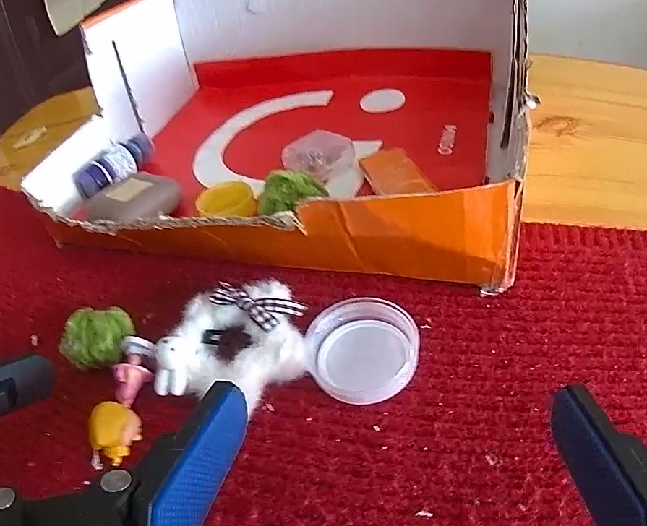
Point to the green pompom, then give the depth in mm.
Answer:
(97, 339), 166 mm

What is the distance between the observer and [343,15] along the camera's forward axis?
300mm

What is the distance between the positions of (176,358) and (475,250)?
0.12 meters

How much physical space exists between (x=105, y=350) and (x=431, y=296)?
0.452 feet

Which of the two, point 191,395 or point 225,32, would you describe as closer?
point 191,395

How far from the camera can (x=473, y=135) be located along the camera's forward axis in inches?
10.13

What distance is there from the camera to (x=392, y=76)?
0.32 metres

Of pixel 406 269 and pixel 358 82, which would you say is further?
pixel 358 82

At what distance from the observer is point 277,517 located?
0.406 feet

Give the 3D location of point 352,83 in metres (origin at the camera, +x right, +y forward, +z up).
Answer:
(0.019, 0.328, 0.141)

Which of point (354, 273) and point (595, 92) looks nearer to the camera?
point (354, 273)

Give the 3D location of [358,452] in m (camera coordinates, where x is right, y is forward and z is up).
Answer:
(0.010, 0.135, -0.061)

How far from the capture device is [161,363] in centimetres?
16.0

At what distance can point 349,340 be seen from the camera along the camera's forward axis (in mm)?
160

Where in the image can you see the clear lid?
[364, 350]

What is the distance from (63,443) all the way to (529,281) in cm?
21.2

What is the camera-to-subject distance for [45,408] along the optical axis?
167mm

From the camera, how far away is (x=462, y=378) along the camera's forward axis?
147 millimetres

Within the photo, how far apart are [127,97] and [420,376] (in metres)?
0.30
